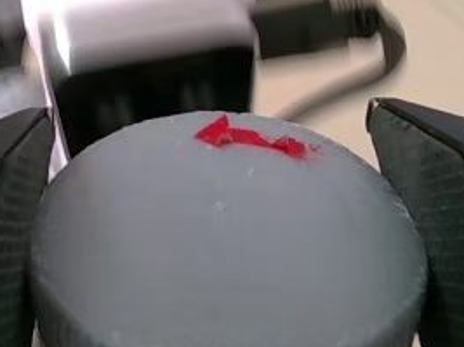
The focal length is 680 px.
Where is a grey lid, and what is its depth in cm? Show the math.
Location: (230, 292)
Endpoints: (33, 276), (424, 276)
Size in pixels = 424 - 33 = 391 px
Physical size: about 4.4 cm
Distance = focal length * physical size / size in pixels = 680 * 4.4 / 391 = 7.7 cm
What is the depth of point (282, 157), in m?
0.092
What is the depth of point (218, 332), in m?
0.069
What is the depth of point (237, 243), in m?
0.079
